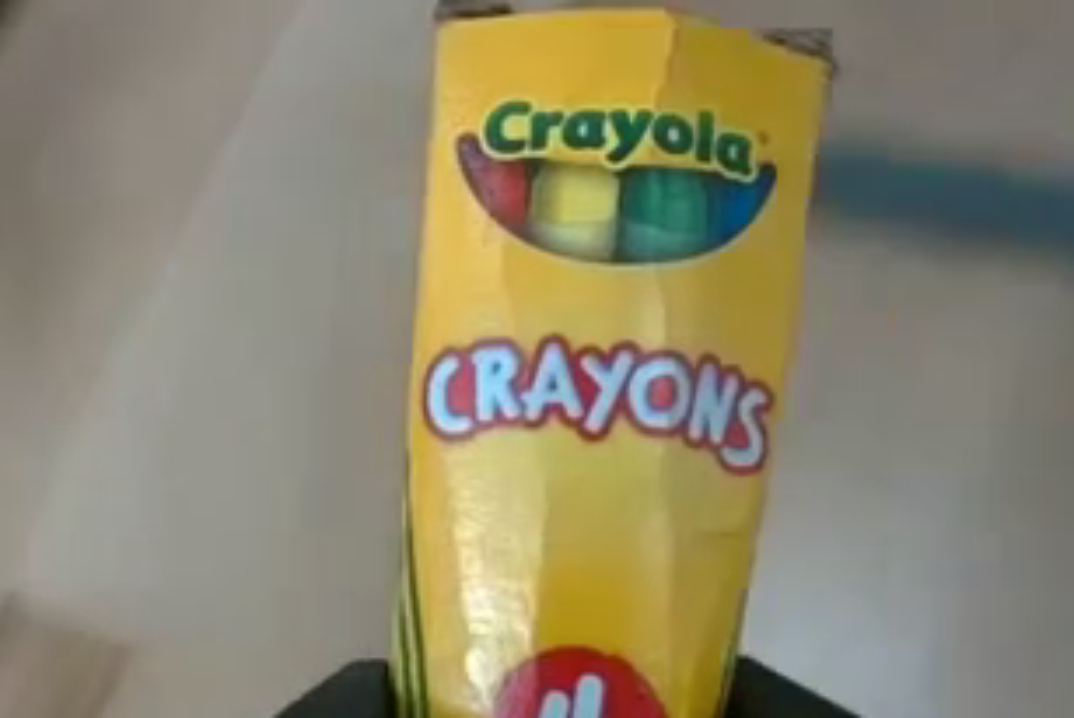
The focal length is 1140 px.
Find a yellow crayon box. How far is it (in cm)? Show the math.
Pixel: (596, 527)
Edge pixels: (403, 555), (748, 583)
Apparent size = sqrt((748 - 403)**2 + (583 - 555)**2) = 346 px
Real size ~ 2.8 cm
Depth = focal length * real size / apparent size = 1140 * 2.8 / 346 = 9.2 cm
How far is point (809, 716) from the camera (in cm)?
9.0
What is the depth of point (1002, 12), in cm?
19.3
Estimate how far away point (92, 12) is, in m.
0.200
